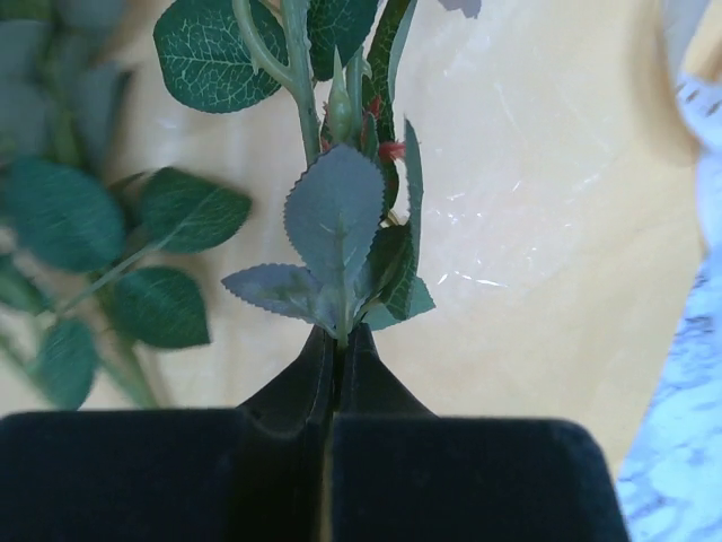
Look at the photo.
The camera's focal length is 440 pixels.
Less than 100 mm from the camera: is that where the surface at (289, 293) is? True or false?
False.
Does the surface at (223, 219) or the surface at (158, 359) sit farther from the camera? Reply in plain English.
Between the surface at (223, 219) and the surface at (158, 359), the one lying at greater depth is the surface at (158, 359).
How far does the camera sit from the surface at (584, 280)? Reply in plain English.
The camera is separated from the surface at (584, 280) by 233 mm.
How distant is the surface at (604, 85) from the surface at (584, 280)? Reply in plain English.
Measured in 3D, the distance from the surface at (584, 280) to the surface at (604, 85) is 96 mm.
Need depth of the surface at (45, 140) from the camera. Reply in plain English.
The surface at (45, 140) sits 137 mm from the camera.
